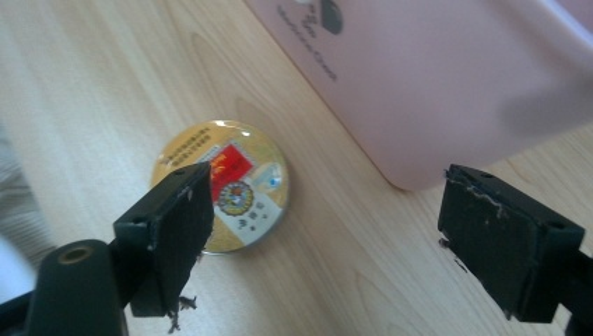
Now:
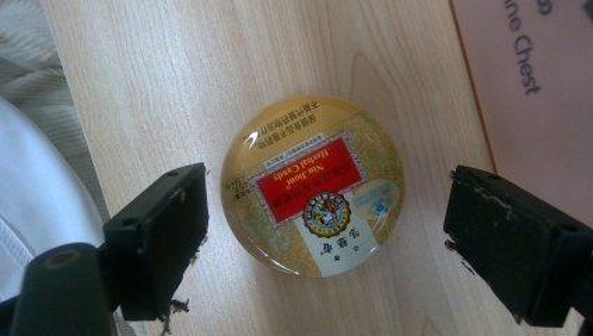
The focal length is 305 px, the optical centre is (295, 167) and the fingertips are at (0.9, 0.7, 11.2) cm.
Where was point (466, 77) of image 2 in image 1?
[316, 95]
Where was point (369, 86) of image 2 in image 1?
[251, 115]
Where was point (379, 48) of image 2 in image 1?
[251, 92]
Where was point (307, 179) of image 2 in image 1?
[215, 177]
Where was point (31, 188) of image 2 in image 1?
out of view
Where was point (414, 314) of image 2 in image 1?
[343, 269]
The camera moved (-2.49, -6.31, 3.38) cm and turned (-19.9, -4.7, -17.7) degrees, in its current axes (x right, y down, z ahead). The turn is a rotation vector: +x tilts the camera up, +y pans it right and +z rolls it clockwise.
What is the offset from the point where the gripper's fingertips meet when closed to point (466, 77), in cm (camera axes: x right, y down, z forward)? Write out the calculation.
Same point in image 1: (316, 95)
Lens distortion: small
With the camera's turn undone = (316, 95) rotated by (19.9, 4.7, 17.7) degrees = (389, -16)
Disparity in y = -16 - 77 = -93 px
Pixels from centre = -16 - 167 = -183 px
Depth = (focal length × move down - pixels from centre × move ahead) / disparity = (305 × (-6.31) - (-183) × 3.38) / (-93) = (-1924.55 - (-618.54)) / (-93) = -1306.01 / (-93) = 14.0 cm
Right of the camera = (x - centre x) × depth / focal length = (466 - 295) × 14.0 / 305 = 7.8 cm
Down from the camera = (y - centre y) × depth / focal length = (77 - 167) × 14.0 / 305 = -4.1 cm
Offset = (right, down, depth) - fingertips = (7.8, -4.1, 14.0) - (0.9, 0.7, 11.2) = (6.9, -4.8, 2.8) cm
Would the fingertips close on that exact spot? no
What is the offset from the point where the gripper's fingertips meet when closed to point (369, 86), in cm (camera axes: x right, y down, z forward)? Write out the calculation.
Same point in image 1: (251, 115)
Lens distortion: small
With the camera's turn undone = (251, 115) rotated by (19.9, 4.7, 17.7) degrees = (310, -13)
Disparity in y = -13 - 86 = -99 px
Pixels from centre = -13 - 167 = -180 px
Depth = (focal length × move down - pixels from centre × move ahead) / disparity = (305 × (-6.31) - (-180) × 3.38) / (-99) = (-1924.55 - (-608.4)) / (-99) = -1316.15 / (-99) = 13.3 cm
Right of the camera = (x - centre x) × depth / focal length = (369 - 295) × 13.3 / 305 = 3.2 cm
Down from the camera = (y - centre y) × depth / focal length = (86 - 167) × 13.3 / 305 = -3.5 cm
Offset = (right, down, depth) - fingertips = (3.2, -3.5, 13.3) - (0.9, 0.7, 11.2) = (2.3, -4.2, 2.1) cm
Would the fingertips close on that exact spot? no
